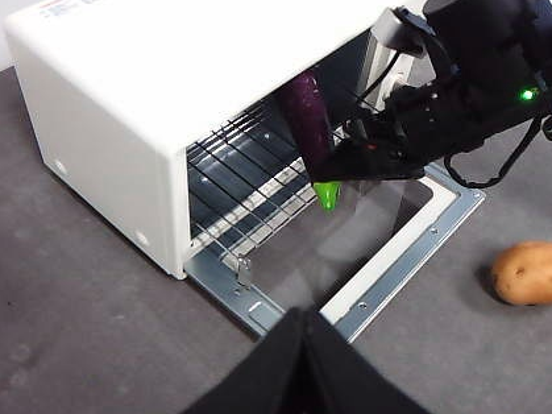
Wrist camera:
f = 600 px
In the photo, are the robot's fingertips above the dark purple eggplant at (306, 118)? no
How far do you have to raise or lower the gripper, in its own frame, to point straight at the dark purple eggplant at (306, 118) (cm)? 4.5 down
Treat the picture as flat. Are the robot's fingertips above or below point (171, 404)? above
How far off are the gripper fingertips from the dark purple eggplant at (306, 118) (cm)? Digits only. 44.0
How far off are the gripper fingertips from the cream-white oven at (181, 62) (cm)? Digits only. 39.1
